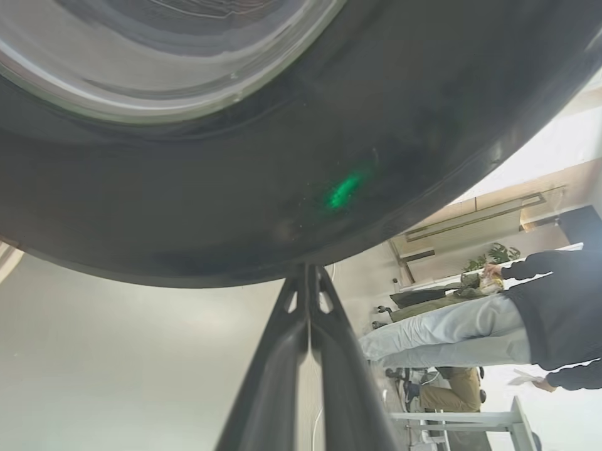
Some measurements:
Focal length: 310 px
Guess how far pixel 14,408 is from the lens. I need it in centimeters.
36.5
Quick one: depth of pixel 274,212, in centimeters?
16.1
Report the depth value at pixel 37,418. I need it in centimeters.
38.7
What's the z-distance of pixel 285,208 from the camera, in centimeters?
16.1
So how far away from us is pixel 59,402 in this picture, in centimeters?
42.1
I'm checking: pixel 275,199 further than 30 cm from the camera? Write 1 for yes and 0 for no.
0
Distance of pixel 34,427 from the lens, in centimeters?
38.0
